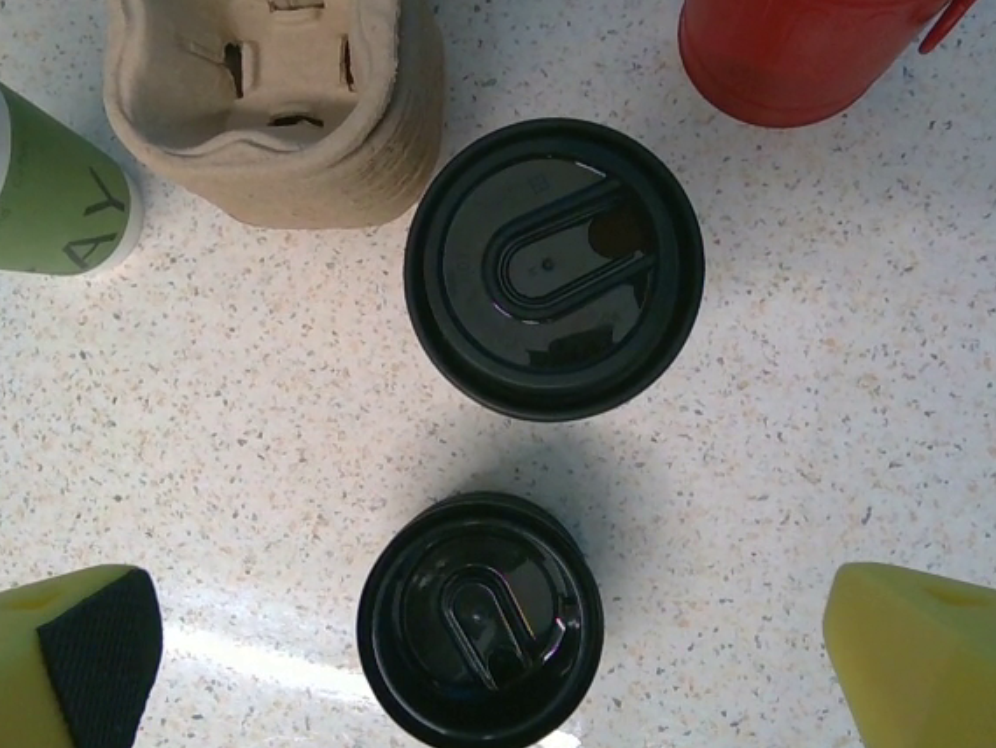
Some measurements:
Working left-to-right across the frame, which of the black lid at (552, 267) and the red cup at (814, 13) gets handled last, the red cup at (814, 13) or the black lid at (552, 267)?
(a) the red cup
(b) the black lid
Answer: (a) the red cup
Would it be wrong to deny that the black lid at (552, 267) is to the right of the red cup at (814, 13), from the camera's perspective?
(a) no
(b) yes
Answer: (a) no
